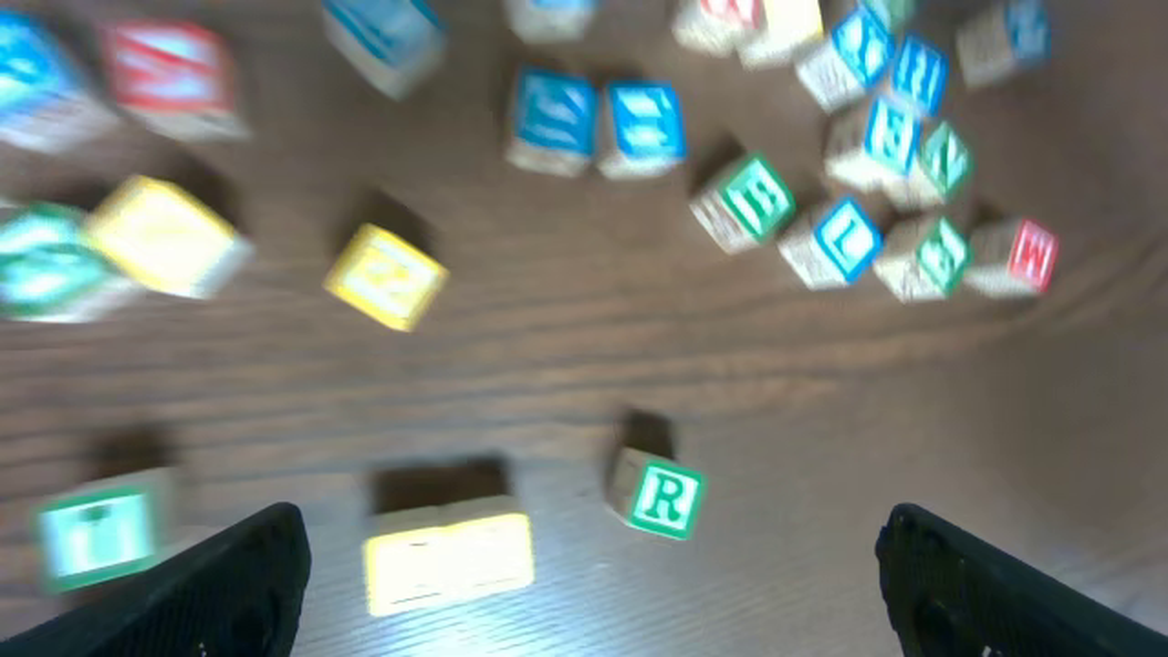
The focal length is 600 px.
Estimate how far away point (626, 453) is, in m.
0.28
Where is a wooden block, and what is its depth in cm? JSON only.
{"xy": [387, 280], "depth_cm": 22.6}
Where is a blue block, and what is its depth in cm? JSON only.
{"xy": [557, 97], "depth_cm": 24.7}
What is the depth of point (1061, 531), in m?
0.36
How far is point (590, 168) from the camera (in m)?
0.28
